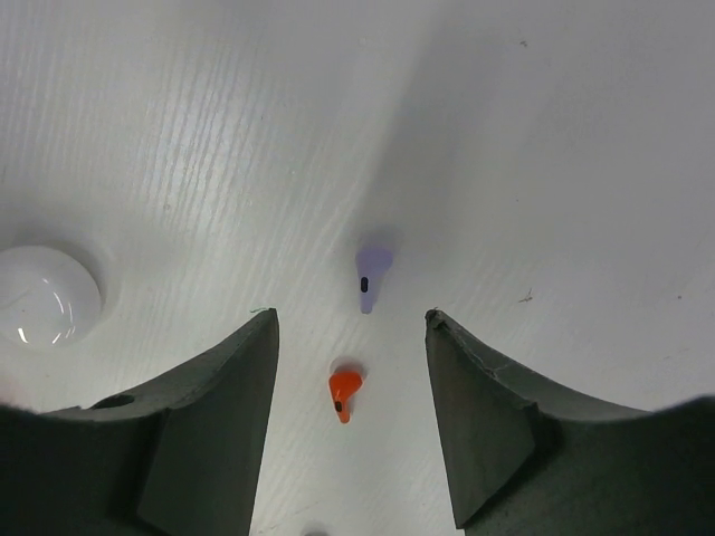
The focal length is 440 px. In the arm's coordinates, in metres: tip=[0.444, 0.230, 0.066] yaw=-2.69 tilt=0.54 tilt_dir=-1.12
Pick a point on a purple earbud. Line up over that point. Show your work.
Purple earbud: pixel (373, 261)
Where the gripper would land: (352, 269)
Gap right in the image ~ 0.009 m
Gap up in the image ~ 0.005 m
Image right, in the arm's axes = (cos(yaw), sin(yaw)) = (cos(-2.69), sin(-2.69)) = (-0.900, -0.436)
Image up, in the arm's axes = (-sin(yaw), cos(yaw)) = (0.436, -0.900)
Move = gap right * image right + gap up * image up = 0.009 * (-0.900, -0.436) + 0.005 * (0.436, -0.900) = (-0.006, -0.008) m
New position = tip + move = (0.444, 0.230) + (-0.006, -0.008) = (0.438, 0.222) m
Length of the move = sqrt((-0.006)**2 + (-0.008)**2) = 0.010 m
Lined up before moving (within 0.02 m)? 0.010 < 0.02, so yes
